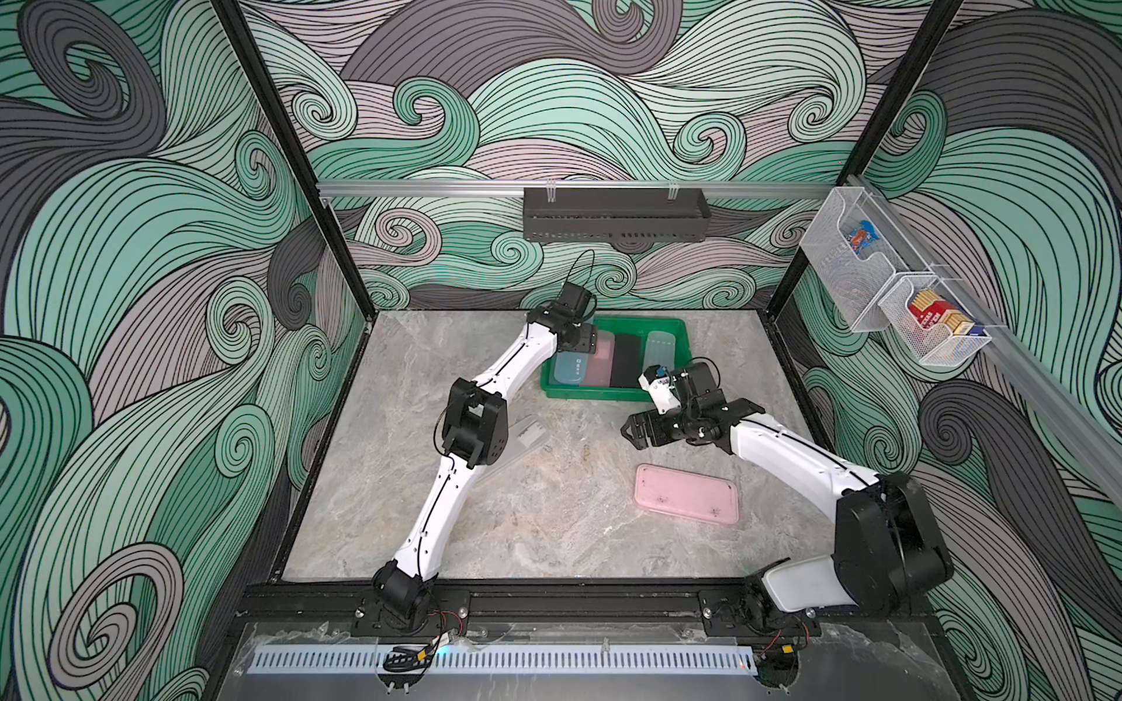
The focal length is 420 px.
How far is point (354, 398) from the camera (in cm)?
104.5
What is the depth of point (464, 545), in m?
0.828
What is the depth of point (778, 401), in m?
1.043
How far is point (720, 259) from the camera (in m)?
1.152
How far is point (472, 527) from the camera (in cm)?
85.0
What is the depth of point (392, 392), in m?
1.064
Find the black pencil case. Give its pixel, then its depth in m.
(626, 360), 1.106 m
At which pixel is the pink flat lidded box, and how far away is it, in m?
(710, 499), 0.855 m
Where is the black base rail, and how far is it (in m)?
(461, 612), 0.745 m
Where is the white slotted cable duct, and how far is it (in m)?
(716, 659), 0.711 m
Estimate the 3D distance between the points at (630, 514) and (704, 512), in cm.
14.5
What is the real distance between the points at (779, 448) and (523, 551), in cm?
51.5
